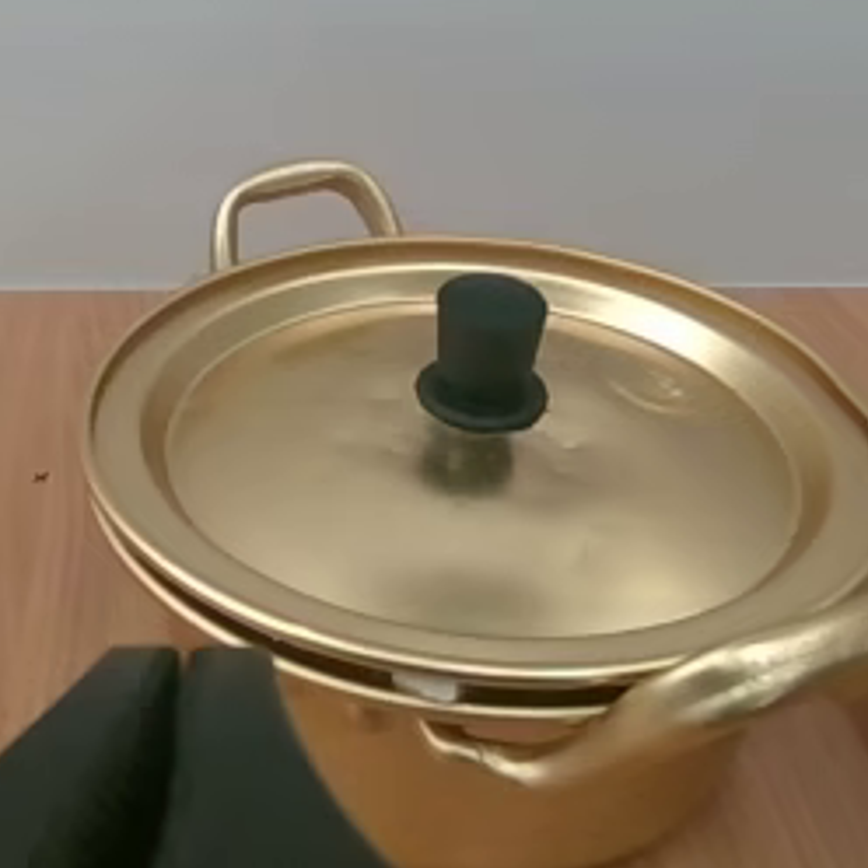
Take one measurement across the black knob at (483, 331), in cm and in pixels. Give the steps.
Real size ≈ 3.2 cm
Opposite edges: (483, 274), (483, 432)
Size in pixels = 432 - 274 = 158 px
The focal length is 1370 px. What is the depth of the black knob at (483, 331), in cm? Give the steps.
Distance from the camera = focal length × real size / size in pixels = 1370 × 3.2 / 158 = 27.7 cm
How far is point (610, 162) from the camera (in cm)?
48.3
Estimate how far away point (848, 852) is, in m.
0.285
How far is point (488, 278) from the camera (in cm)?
28.4
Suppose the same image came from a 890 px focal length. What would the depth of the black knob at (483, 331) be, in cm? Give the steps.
Distance from the camera = focal length × real size / size in pixels = 890 × 3.2 / 158 = 18.0 cm
